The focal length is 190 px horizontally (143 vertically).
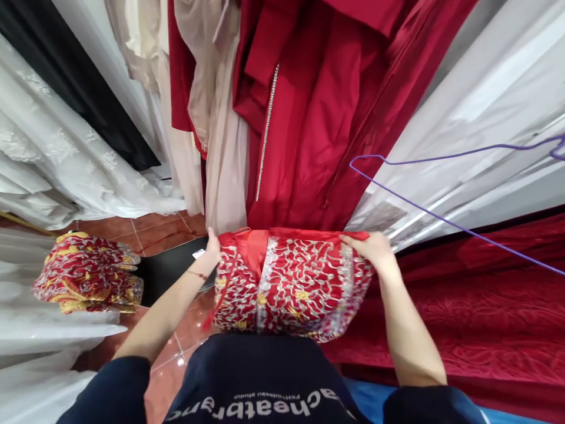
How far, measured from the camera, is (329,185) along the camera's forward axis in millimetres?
630

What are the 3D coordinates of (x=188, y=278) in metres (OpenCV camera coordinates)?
(-0.203, 0.190, 0.377)

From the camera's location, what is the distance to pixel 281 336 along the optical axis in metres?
0.555

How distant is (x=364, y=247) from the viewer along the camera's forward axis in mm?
374

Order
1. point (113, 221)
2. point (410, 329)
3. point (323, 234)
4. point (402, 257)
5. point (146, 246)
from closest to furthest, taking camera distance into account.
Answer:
point (410, 329), point (323, 234), point (402, 257), point (146, 246), point (113, 221)

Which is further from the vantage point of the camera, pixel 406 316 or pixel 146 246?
pixel 146 246

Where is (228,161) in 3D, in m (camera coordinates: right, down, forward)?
(-0.187, -0.229, 0.617)

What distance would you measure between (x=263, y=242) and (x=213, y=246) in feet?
0.457

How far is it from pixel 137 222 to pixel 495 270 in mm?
2328

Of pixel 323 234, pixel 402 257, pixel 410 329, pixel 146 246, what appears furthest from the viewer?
pixel 146 246

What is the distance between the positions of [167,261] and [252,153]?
91.7cm

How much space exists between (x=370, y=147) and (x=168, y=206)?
1.984 m

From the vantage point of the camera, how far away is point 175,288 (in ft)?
1.160

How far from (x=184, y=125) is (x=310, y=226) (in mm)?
711

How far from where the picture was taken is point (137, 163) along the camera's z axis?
4.476ft

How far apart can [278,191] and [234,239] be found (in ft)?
0.981

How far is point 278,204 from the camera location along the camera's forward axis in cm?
73.8

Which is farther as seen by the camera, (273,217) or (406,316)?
(273,217)

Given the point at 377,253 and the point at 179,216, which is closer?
the point at 377,253

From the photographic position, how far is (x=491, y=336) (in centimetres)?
33.5

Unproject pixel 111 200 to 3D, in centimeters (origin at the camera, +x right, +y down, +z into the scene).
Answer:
(-148.8, -13.4, 146.5)

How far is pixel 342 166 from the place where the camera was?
1.823 ft

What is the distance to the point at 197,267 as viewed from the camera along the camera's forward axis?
1.308 feet
